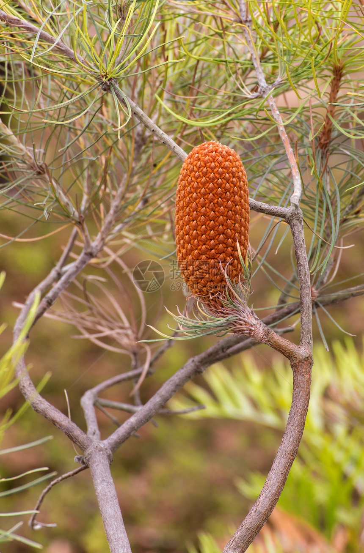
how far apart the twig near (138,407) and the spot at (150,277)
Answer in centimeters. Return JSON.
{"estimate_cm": 9.5}
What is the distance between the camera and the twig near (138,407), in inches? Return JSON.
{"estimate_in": 15.9}
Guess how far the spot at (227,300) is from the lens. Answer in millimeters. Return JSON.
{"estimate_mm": 294}
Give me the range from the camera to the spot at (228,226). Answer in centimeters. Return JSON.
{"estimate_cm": 28.2}
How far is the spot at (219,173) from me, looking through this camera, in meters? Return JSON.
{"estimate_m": 0.277}
